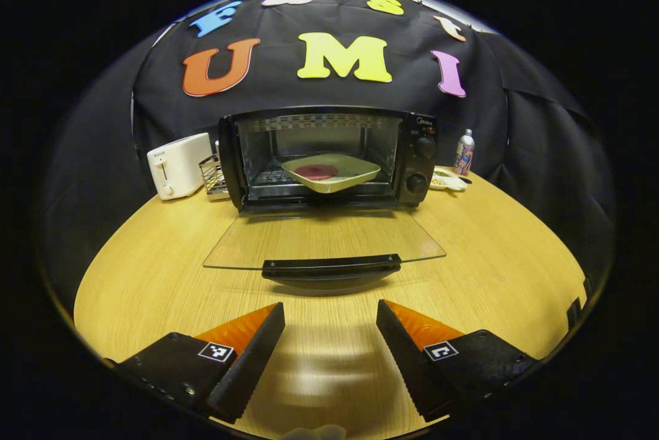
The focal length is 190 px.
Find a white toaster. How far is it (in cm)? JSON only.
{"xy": [176, 157], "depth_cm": 30.1}
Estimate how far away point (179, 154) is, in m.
0.303
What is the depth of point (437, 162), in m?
0.679
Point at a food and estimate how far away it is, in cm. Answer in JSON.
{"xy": [311, 172], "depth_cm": 31.0}
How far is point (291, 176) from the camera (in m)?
0.294
